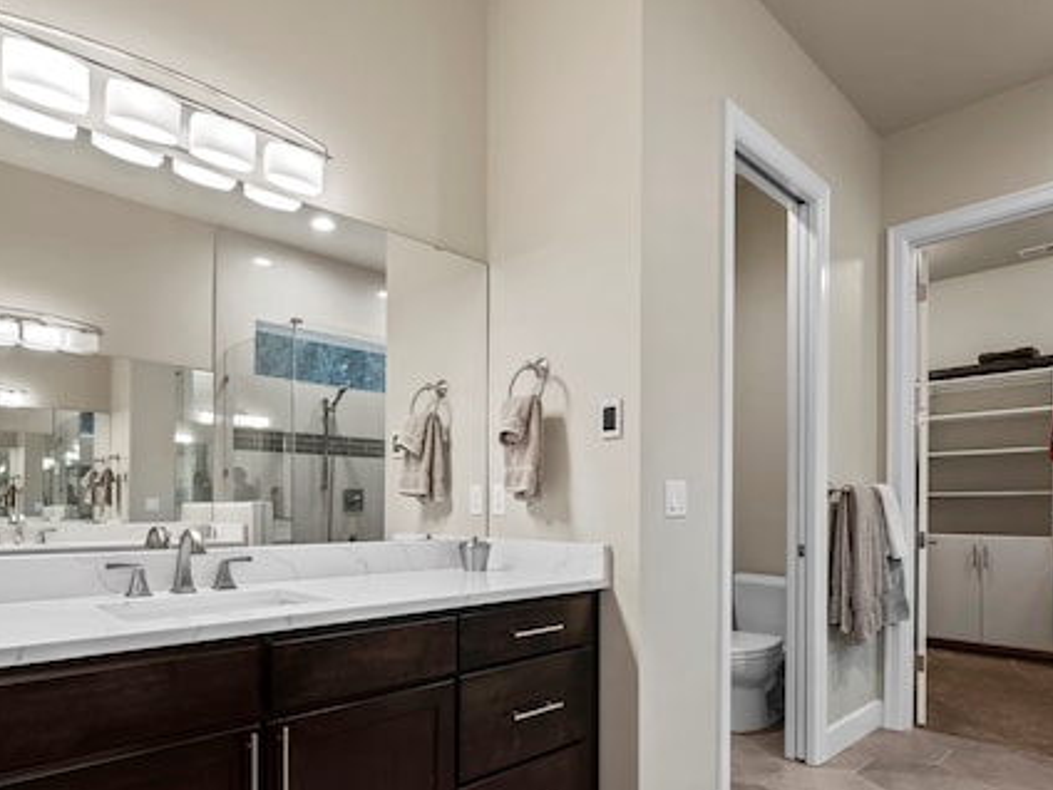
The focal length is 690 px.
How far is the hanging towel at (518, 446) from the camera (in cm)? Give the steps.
Opposite edges: (524, 394), (521, 499)
Actual span ≈ 34.0 cm
Span in pixels = √((524 - 521)² + (499 - 394)²) = 105 px
Depth = focal length × actual span / span in pixels = 690 × 34.0 / 105 = 223.4 cm
